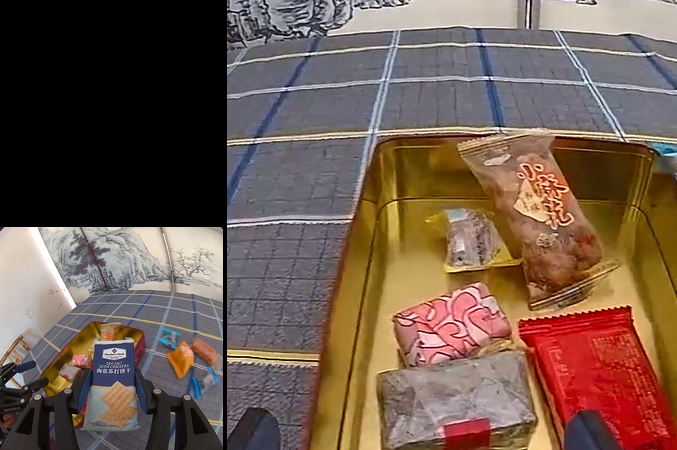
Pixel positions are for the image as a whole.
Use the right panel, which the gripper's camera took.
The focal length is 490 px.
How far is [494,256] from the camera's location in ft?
0.846

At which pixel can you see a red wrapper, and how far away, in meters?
(607, 393), 0.195 meters

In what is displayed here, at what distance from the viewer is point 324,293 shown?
0.849 feet

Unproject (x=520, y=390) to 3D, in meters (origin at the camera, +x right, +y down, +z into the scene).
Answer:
(0.028, 0.064, 0.182)

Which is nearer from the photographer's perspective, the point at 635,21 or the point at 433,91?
the point at 433,91

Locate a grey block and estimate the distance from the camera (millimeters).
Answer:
[453, 412], 175 millimeters

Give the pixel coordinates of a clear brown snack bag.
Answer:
[536,216]

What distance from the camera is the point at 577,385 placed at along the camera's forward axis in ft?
0.649

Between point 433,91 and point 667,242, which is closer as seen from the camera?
point 667,242

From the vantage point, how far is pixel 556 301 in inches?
9.83

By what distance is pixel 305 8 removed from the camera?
2.206ft

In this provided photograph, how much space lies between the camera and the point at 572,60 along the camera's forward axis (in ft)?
1.707

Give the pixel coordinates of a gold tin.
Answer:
(346,384)

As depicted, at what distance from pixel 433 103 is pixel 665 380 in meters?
0.308

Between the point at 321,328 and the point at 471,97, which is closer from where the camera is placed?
the point at 321,328

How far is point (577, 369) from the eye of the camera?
0.204m

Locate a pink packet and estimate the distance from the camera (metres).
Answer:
(448, 333), 0.205 metres

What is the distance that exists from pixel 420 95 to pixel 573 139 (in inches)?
7.93

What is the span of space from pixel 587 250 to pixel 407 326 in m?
0.105

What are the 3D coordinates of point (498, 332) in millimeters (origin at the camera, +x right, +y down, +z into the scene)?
(21, 47, 210)

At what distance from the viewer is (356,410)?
202mm

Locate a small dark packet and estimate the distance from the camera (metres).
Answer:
(470, 240), 0.258 metres

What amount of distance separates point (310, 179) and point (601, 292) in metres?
0.216
